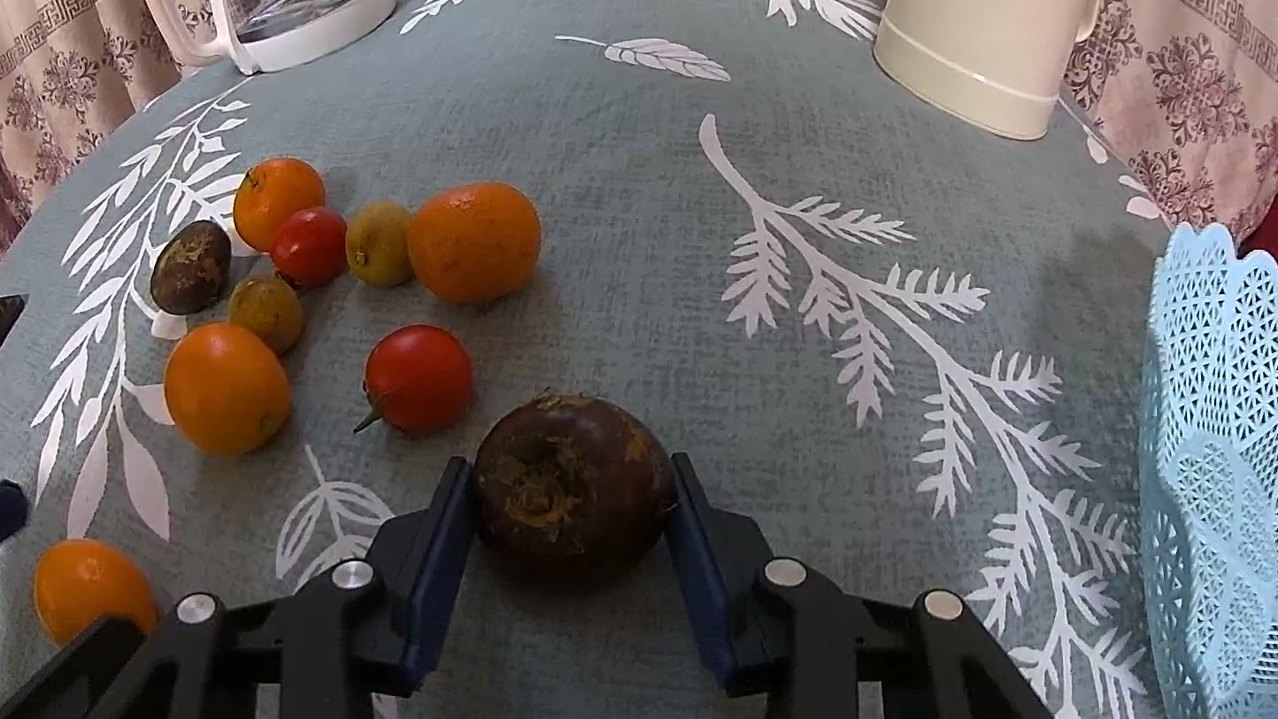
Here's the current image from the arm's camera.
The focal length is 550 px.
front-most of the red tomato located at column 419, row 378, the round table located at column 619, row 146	The red tomato
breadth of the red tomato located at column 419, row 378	1 inch
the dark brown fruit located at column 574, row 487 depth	4 inches
